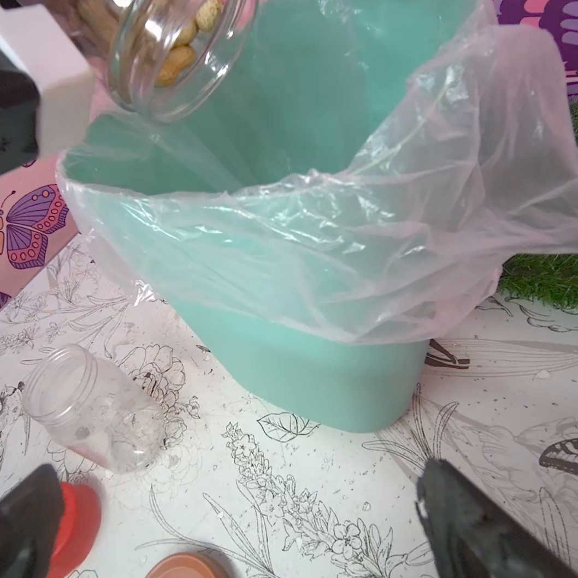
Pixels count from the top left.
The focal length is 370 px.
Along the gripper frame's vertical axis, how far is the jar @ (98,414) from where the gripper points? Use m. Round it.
down 0.14 m

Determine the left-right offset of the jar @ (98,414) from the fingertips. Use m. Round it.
left 0.12 m

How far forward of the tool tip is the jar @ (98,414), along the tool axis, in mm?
160 mm

